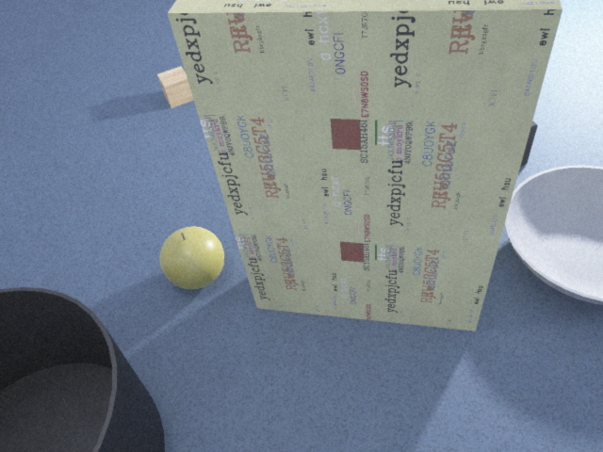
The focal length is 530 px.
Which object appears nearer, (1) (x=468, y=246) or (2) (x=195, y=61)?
(2) (x=195, y=61)

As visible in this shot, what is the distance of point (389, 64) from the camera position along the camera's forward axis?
11.26 inches

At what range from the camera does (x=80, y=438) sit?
43.5 cm

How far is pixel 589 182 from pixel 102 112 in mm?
622

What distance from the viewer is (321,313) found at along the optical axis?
0.490m

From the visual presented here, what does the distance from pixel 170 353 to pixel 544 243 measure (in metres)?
0.370

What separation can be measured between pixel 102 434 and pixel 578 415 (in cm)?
34.6

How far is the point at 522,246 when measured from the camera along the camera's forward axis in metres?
0.502

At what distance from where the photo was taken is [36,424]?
44.7 centimetres

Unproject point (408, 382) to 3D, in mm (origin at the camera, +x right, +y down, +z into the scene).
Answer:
(89, 130, 442)

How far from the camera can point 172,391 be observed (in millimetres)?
459

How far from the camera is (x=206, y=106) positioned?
0.331m

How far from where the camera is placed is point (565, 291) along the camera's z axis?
1.450 feet

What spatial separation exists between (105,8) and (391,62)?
0.856 m

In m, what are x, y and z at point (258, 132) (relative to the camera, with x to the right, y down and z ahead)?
(-0.027, -0.060, 0.339)

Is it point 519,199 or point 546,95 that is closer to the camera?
point 519,199
